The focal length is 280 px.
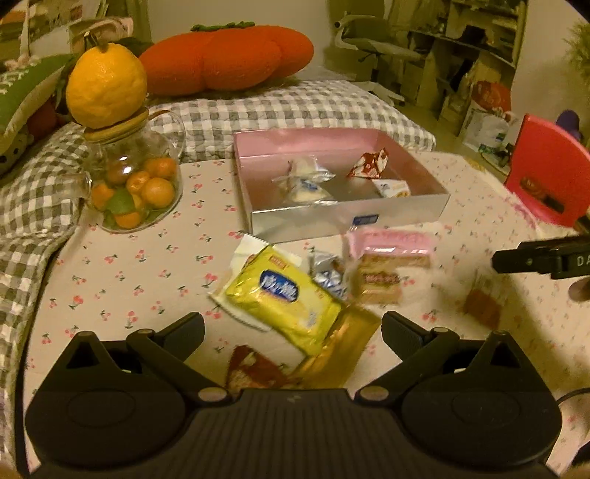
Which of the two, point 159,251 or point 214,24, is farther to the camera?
point 214,24

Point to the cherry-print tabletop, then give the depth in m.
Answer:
(122, 280), 0.240 m

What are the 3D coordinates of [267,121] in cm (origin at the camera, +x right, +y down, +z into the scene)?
(-4.0, -20.6, 40.3)

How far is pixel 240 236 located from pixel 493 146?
5.992 ft

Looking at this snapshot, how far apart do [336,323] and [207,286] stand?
0.121m

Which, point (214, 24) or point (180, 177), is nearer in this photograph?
point (180, 177)

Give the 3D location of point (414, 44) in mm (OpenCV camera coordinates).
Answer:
(1058, -1783, 1702)

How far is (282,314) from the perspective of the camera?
0.199m

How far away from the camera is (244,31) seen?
36.6 cm

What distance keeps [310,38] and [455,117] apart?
126.0 cm

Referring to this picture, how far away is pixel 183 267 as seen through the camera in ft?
0.847

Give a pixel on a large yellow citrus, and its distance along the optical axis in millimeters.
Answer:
[106,86], 178 millimeters

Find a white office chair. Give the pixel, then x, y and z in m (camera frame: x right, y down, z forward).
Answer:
[372,41], at (0.525, -1.363, 1.345)

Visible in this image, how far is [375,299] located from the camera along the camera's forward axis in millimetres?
236

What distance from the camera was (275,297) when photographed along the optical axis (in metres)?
0.202

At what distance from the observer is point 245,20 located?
148.3 centimetres

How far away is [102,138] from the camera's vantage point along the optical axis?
0.704ft

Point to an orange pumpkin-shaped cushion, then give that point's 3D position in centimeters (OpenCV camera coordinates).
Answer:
[229,59], at (-9.7, -29.2, 33.8)

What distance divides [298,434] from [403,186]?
355 millimetres

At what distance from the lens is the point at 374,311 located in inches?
9.33

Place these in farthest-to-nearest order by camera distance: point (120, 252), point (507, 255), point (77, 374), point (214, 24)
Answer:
point (214, 24), point (120, 252), point (507, 255), point (77, 374)
